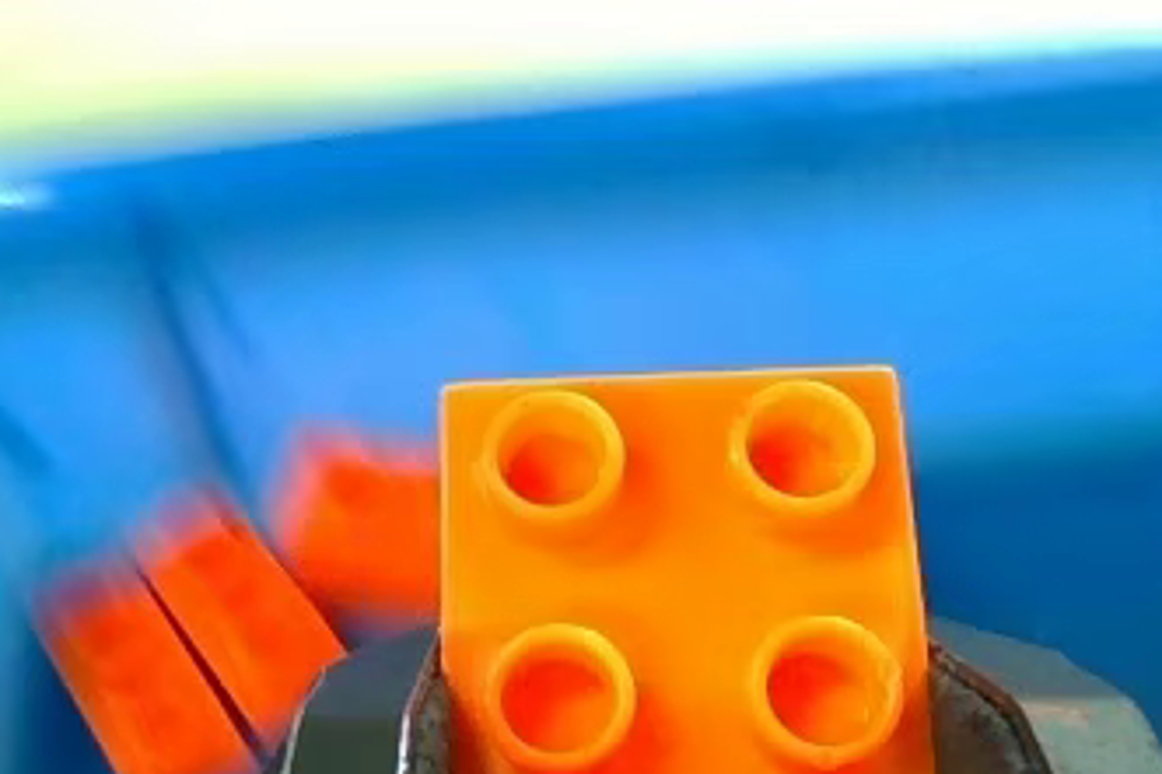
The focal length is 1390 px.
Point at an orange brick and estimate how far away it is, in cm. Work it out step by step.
Location: (159, 716)
Endpoints: (89, 727), (198, 664)
Apparent span = √((198 - 89)² + (727 - 664)²) = 126 px
Real span ≈ 1.5 cm
Depth = focal length · real span / apparent span = 1390 · 1.5 / 126 = 16.5 cm
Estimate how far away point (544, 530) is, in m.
0.09
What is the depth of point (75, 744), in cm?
17.2
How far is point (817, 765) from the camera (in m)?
0.08
